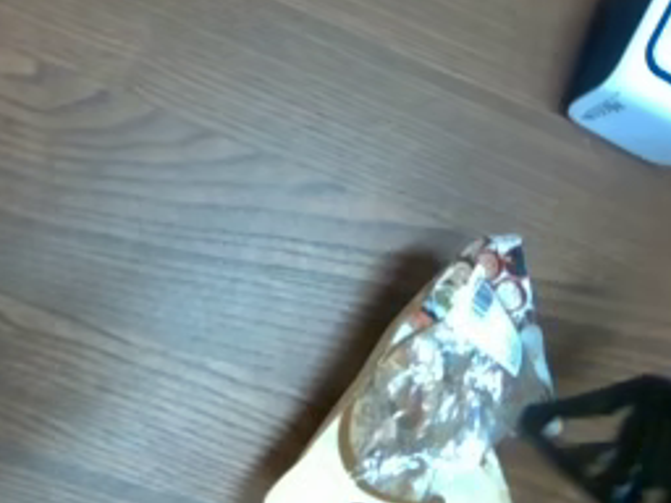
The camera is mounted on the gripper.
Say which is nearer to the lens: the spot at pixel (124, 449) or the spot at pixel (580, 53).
The spot at pixel (124, 449).
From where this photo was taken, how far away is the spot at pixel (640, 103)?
~50.9 cm.
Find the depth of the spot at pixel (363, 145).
~51.0 cm.
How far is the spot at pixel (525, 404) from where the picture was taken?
~45.9 cm.
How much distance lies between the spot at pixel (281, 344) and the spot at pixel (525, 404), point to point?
~13.5 cm.
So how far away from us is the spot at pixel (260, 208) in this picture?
~48.7 cm.
